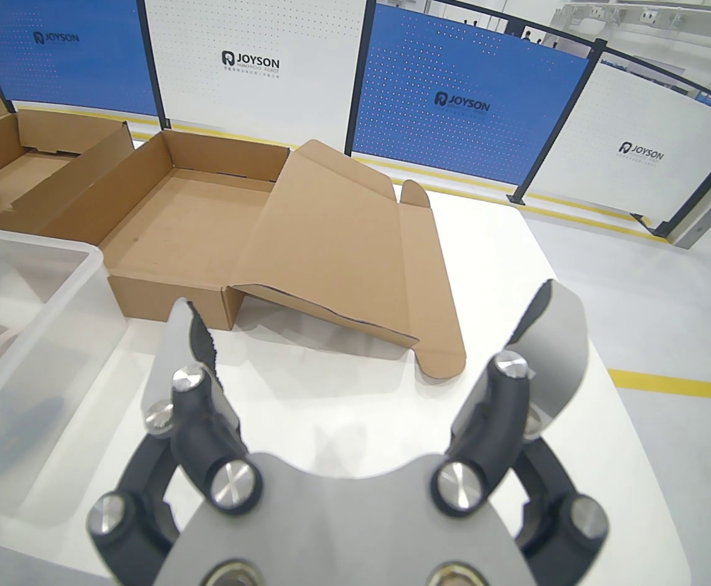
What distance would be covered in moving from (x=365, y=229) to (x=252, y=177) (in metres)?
0.239

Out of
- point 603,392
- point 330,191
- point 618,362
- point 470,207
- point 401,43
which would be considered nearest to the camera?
point 603,392

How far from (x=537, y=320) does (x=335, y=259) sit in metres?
0.283

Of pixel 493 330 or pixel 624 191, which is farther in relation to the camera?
pixel 624 191

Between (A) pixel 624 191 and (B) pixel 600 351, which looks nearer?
(B) pixel 600 351

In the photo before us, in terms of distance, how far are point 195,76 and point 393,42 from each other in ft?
4.629

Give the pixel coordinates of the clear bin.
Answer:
(28,318)

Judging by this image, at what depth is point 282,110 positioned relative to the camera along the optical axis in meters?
2.151

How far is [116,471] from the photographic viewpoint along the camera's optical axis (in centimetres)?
21.9

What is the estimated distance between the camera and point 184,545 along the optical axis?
0.051m

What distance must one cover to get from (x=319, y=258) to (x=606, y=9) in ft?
11.967

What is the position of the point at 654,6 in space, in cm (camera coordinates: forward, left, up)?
(191.4, -230.0, 219.7)

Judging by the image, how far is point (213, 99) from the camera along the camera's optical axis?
2120mm

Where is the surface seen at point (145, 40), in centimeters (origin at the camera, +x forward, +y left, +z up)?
(185.3, 144.7, 174.2)

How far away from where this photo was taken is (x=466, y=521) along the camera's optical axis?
0.055m

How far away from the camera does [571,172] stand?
2.270 m

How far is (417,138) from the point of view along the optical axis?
2.222 m

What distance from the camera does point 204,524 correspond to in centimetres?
5.4
